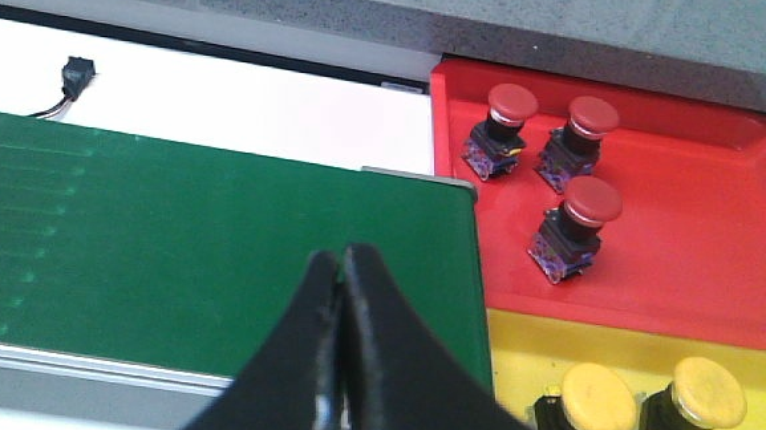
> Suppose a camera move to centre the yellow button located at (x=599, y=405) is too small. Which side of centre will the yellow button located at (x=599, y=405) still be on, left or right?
Right.
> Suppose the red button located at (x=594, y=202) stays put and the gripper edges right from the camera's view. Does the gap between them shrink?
Yes.
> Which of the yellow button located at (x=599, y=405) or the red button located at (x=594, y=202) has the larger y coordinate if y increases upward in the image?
The red button.
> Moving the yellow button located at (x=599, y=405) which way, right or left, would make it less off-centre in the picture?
Left.
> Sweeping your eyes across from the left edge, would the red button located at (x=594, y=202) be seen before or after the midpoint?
After.
